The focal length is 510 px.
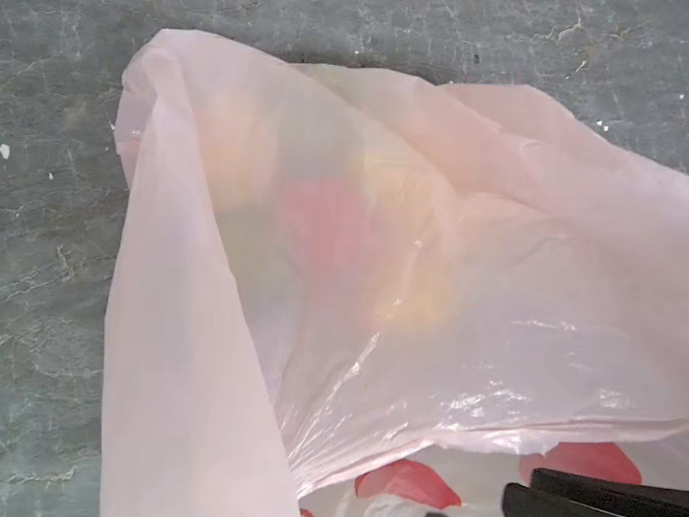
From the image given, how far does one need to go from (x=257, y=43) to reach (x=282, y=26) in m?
0.028

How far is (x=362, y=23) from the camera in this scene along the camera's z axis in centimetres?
44.1

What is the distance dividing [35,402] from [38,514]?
5.9 centimetres

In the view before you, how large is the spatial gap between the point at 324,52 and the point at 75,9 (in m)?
0.194

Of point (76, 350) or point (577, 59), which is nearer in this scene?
point (76, 350)

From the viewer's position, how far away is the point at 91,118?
352mm

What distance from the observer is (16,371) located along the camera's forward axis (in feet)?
0.973

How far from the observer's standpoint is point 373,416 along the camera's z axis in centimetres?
20.1

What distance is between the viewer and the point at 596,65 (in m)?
0.507

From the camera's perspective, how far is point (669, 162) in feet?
1.634

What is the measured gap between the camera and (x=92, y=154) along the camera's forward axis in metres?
0.345

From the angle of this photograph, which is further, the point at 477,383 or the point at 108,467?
the point at 477,383

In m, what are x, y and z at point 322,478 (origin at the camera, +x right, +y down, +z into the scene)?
(-0.009, 0.081, 0.201)

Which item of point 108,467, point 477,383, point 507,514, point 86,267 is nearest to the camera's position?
point 108,467

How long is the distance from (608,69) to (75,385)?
20.80 inches

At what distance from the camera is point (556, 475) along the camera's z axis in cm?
22.9

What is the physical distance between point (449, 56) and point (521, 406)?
345 millimetres

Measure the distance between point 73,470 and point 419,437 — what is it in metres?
0.220

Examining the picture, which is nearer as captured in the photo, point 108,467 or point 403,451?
point 108,467

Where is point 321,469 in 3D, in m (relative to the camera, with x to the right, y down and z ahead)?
(-0.010, 0.078, 0.200)

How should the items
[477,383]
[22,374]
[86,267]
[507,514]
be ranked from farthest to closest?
[86,267]
[22,374]
[507,514]
[477,383]

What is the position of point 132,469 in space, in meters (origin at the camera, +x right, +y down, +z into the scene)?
(-0.066, 0.061, 0.153)

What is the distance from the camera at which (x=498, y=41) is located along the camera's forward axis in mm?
480
